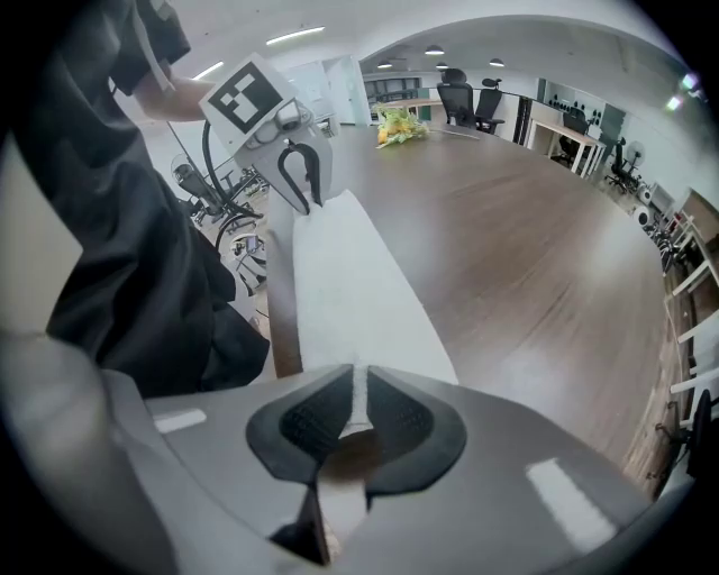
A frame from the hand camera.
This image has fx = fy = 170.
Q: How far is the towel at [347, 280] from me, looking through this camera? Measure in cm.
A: 15.8 centimetres
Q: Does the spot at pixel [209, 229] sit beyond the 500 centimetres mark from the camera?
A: No
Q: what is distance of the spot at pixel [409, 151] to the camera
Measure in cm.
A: 35.7 centimetres
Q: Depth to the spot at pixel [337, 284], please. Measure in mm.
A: 158 millimetres
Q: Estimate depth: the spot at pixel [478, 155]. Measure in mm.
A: 297 millimetres
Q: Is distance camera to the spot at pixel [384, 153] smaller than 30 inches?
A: Yes
